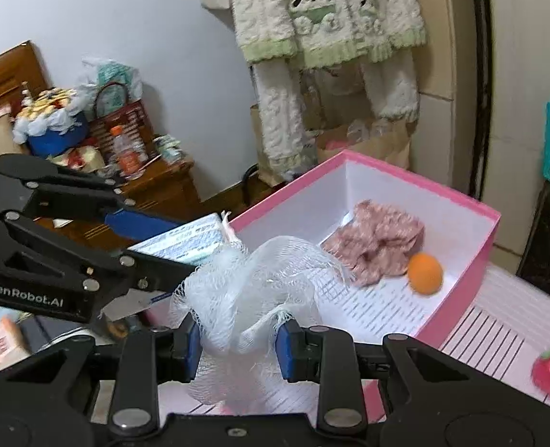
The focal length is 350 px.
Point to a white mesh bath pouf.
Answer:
[246, 286]

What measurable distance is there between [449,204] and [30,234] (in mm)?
352

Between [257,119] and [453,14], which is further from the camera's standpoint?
[257,119]

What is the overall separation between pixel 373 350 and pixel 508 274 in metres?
0.376

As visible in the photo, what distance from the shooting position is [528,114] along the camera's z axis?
30.22 inches

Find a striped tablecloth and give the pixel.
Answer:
(501,334)

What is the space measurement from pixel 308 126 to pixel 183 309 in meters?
1.414

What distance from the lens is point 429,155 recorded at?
1.243 metres

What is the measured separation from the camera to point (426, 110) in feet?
3.779

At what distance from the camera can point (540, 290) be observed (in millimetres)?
754

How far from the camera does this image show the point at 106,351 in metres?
0.087

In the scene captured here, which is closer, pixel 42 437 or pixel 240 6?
pixel 42 437

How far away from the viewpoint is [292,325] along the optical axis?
0.392 feet

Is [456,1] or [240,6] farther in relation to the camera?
[456,1]

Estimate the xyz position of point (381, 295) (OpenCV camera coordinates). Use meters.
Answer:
(0.119, 0.078, 0.380)

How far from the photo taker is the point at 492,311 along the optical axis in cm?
33.5

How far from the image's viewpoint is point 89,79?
102.6 cm

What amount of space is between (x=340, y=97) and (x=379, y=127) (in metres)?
0.336

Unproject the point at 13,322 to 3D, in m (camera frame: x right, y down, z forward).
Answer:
(-0.649, 0.248, 0.697)
